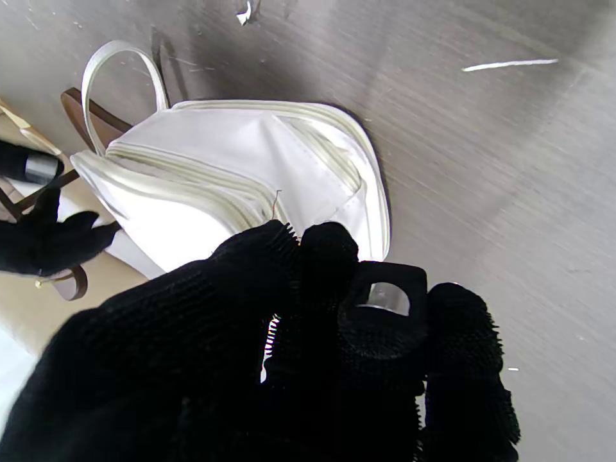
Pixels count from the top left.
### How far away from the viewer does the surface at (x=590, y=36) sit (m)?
approximately 0.135 m

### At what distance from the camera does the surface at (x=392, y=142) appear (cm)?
approximately 21.2 cm

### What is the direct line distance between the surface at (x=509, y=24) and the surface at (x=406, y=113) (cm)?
approximately 5.8 cm

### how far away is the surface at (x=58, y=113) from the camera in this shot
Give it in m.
approximately 0.587 m

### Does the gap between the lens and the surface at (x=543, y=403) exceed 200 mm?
yep

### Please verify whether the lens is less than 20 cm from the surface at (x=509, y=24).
yep

